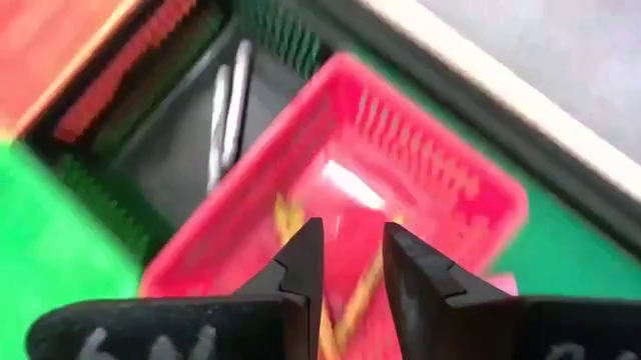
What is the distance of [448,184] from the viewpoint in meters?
0.176

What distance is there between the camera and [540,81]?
20.4 centimetres

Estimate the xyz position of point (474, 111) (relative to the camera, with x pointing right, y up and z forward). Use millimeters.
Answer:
(87, 41, 187)

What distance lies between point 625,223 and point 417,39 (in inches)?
5.88

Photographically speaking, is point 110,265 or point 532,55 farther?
point 532,55

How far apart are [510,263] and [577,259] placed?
35 millimetres

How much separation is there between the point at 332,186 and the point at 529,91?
0.453 feet

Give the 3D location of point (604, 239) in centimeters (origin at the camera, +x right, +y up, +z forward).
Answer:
(15.3, -3.2, 17.6)

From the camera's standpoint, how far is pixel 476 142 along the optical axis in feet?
0.635

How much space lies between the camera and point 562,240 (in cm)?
17.9

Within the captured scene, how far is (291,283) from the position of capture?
6.5 centimetres

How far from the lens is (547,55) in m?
0.205

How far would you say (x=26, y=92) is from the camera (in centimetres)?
19.3

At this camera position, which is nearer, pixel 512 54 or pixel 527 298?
pixel 527 298

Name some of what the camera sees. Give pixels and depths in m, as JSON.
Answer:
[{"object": "red basket", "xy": [351, 299], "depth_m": 0.185}]

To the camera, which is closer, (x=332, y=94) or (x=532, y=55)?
(x=332, y=94)

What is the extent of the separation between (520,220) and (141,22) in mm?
220

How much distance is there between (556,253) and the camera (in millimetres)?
178
